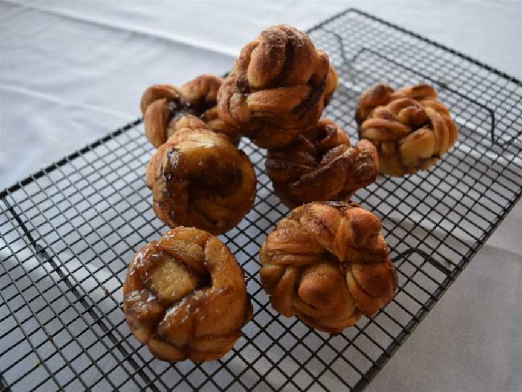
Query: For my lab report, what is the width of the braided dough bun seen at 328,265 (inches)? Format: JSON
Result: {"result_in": 3.2}
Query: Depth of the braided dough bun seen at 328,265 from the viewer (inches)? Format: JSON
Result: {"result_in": 16.0}
